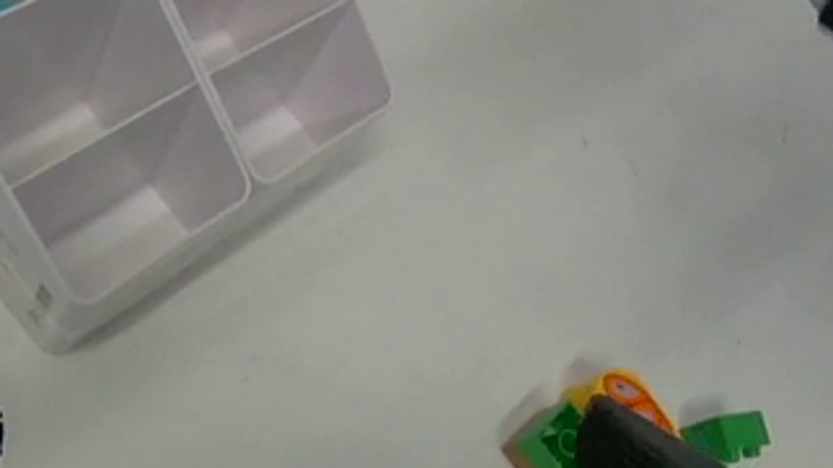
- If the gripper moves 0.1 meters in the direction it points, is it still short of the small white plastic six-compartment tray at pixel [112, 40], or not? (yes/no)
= yes
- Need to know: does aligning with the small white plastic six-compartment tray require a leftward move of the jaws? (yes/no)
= yes
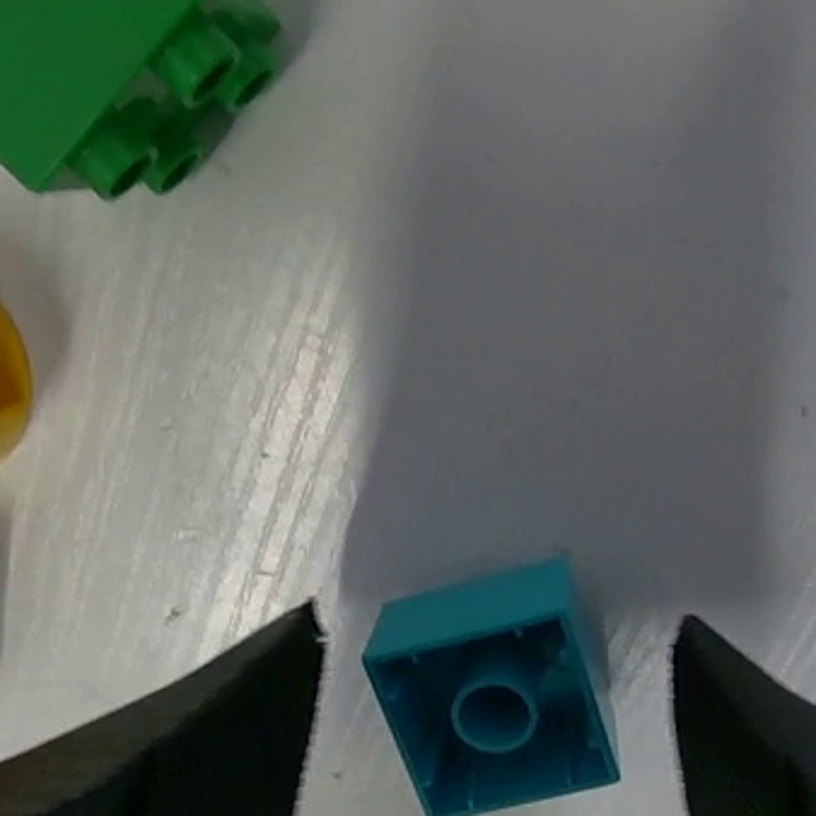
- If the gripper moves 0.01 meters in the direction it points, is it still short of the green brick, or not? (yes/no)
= yes
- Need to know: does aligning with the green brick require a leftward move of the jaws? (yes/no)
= yes
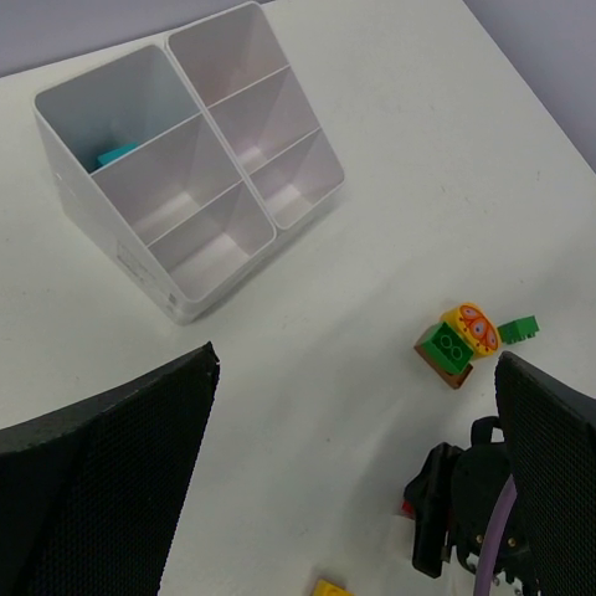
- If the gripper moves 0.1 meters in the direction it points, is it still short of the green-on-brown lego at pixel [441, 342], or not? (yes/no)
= yes
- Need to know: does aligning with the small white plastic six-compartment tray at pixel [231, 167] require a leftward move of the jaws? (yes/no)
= yes
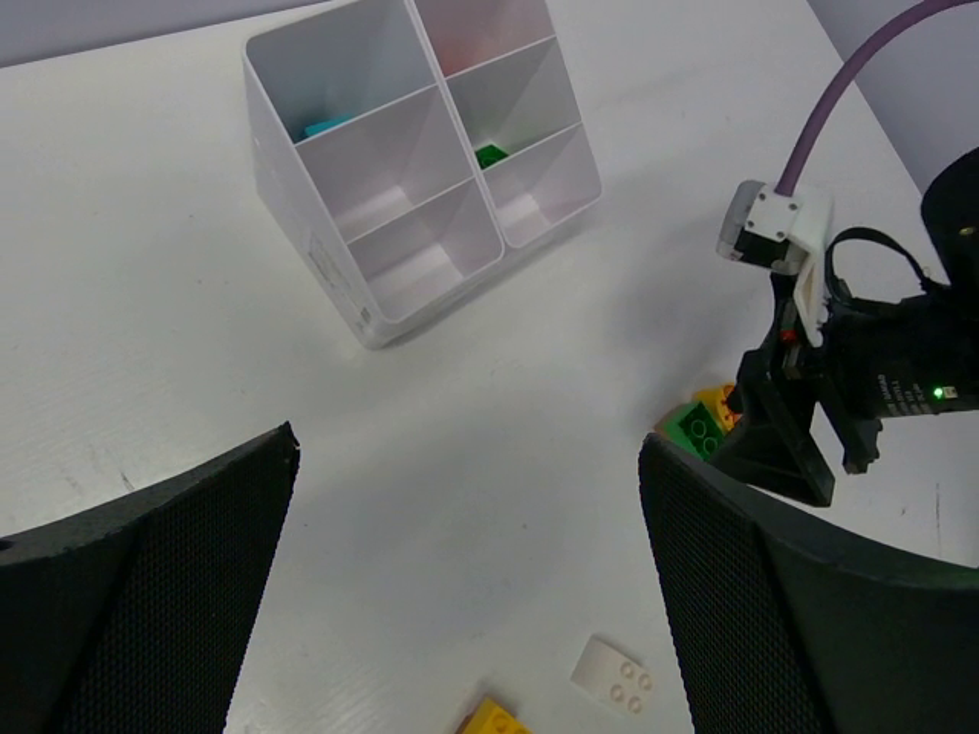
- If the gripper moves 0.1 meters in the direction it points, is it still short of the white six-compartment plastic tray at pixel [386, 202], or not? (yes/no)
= yes
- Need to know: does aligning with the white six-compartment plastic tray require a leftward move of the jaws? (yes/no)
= yes
